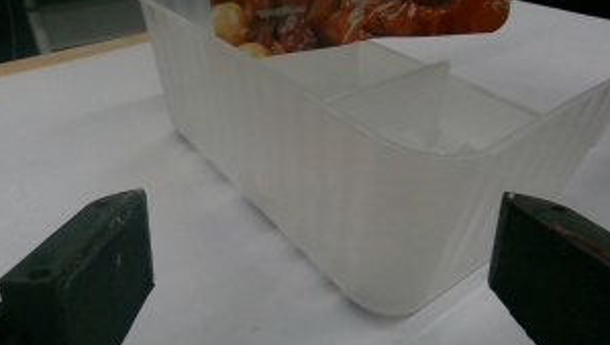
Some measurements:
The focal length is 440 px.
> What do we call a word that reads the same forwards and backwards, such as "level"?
A word that reads the same in both directions is called a palindrome.
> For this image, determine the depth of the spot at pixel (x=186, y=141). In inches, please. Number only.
12.0
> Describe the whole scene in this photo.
A translucent whitish plastic container with inner dividers sits on a white surface. An item printed with a picture of reddish-brown food appears at its top, partly cut off by the edge of the photo. Two dark gripper fingers reach in from the lower left and lower right.
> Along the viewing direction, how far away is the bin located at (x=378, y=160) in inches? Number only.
5.7
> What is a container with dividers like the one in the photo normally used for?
Storing and sorting items
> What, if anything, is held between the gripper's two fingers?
Nothing, the fingers are apart
